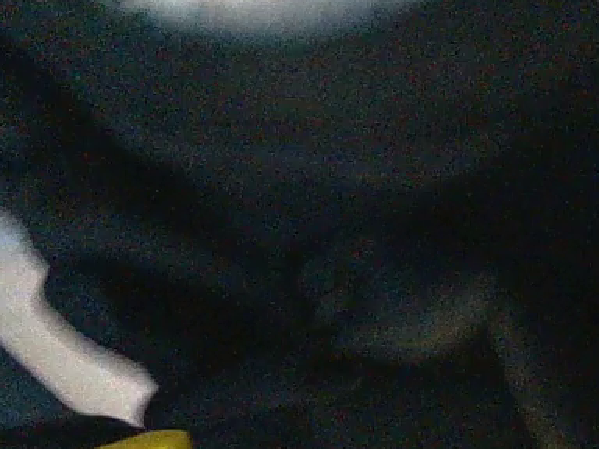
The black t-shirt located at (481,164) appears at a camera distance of 8.8 cm.
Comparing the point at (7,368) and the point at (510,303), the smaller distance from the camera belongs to the point at (510,303).
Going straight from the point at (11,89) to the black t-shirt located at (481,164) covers 9.8 cm.
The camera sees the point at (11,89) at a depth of 13.1 cm.
